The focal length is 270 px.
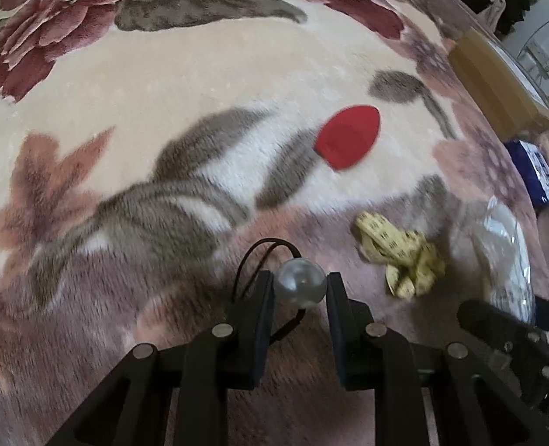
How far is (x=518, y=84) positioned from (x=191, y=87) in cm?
37.9

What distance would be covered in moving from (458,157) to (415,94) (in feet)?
0.271

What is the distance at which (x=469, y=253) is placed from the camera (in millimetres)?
184

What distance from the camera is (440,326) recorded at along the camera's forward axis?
159 millimetres

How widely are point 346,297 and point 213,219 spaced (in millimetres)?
102

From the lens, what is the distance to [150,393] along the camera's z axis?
5.7 centimetres

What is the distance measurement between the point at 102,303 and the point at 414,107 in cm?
31.2

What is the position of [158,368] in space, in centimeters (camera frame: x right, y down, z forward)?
(-3.6, 4.4, 6.8)

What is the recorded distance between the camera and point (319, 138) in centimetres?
18.5

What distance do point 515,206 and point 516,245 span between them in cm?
18.0

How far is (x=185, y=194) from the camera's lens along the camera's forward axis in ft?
0.548

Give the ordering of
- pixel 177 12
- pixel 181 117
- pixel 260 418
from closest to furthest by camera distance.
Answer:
pixel 260 418, pixel 181 117, pixel 177 12

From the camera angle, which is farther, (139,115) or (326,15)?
(326,15)

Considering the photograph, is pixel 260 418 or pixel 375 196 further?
pixel 375 196

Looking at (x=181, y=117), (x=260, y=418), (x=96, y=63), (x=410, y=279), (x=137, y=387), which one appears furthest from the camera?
(x=96, y=63)

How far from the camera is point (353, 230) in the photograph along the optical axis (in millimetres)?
182

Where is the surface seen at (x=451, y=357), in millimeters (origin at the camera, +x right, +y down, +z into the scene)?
(49, 39, 57)

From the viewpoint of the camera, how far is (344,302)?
0.093 meters

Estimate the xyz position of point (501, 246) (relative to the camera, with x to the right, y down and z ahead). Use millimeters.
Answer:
(106, 13, 93)

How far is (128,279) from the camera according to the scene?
148 mm

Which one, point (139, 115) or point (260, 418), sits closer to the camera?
point (260, 418)

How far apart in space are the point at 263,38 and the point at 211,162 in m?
0.161

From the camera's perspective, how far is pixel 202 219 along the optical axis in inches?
6.57
